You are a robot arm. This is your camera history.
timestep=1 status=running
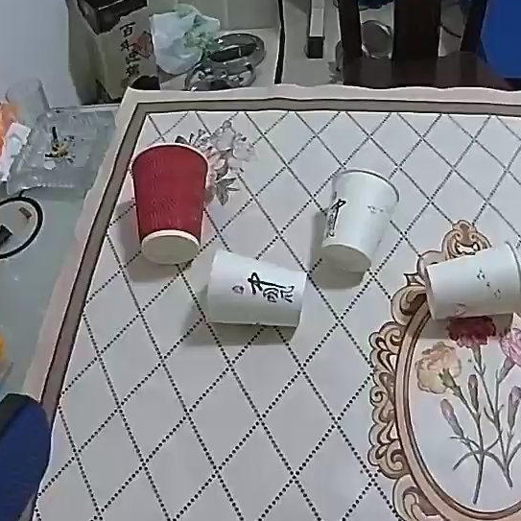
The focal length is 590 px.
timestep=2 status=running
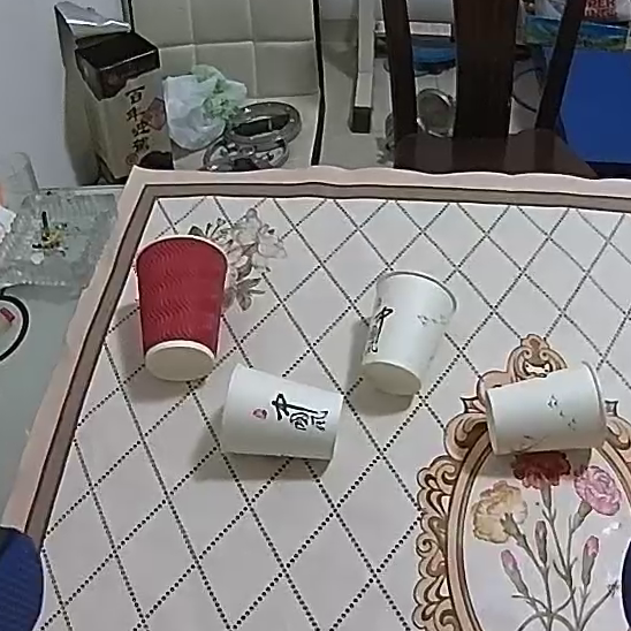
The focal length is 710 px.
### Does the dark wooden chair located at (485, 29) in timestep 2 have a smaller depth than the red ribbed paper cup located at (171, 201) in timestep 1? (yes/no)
no

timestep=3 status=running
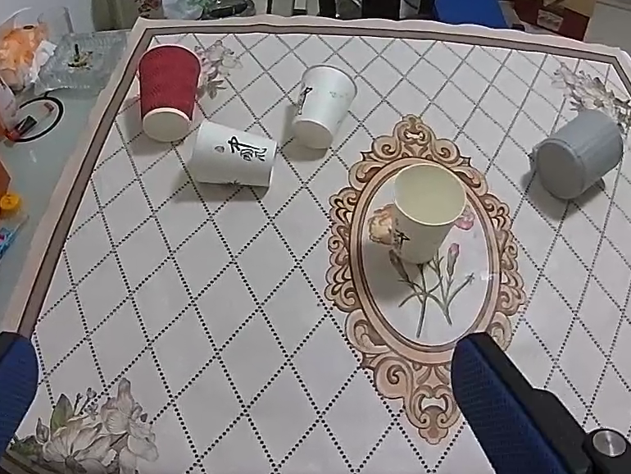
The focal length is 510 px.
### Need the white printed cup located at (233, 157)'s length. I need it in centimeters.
9.2 cm

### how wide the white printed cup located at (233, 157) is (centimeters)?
6.2 cm

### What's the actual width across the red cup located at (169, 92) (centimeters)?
7.5 cm

